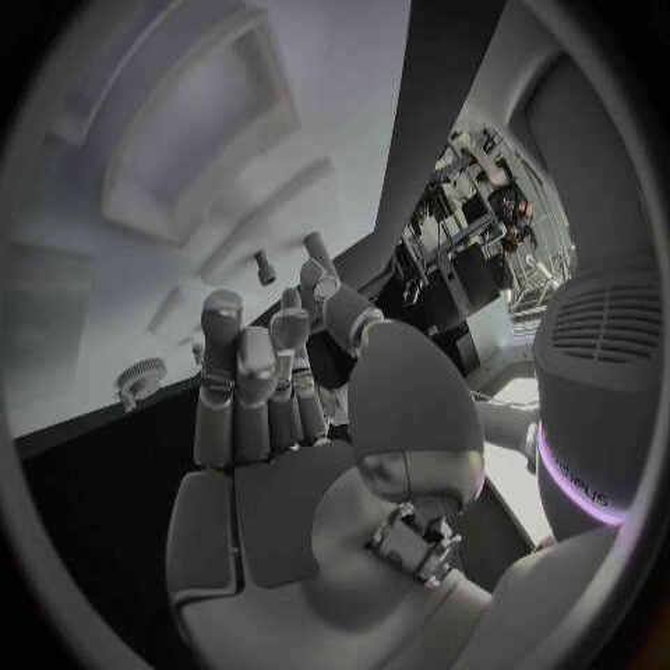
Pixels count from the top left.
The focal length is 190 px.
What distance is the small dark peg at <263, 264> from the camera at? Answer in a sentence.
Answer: From the lens, the small dark peg at <263, 264> is about 13.0 centimetres away.
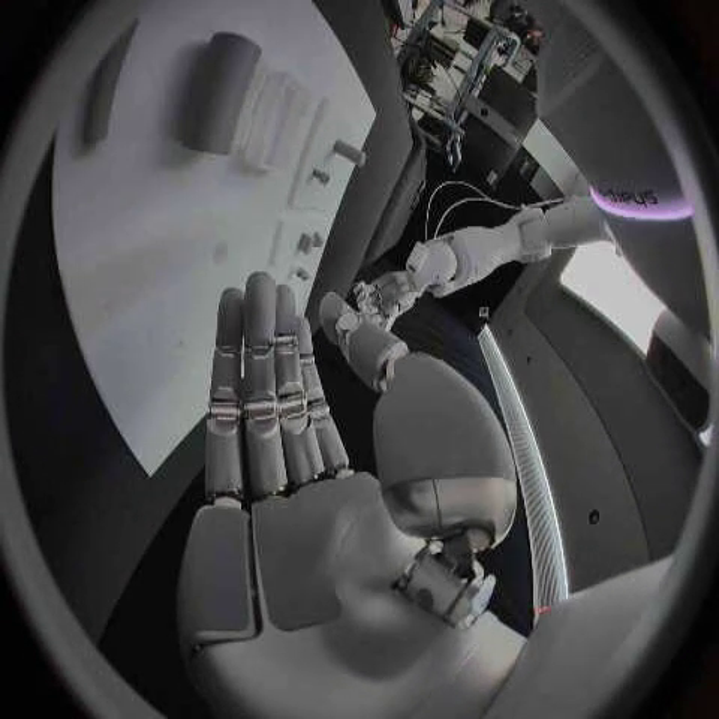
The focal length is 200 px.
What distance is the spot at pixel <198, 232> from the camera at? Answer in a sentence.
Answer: From the lens, the spot at pixel <198, 232> is about 12.3 centimetres away.
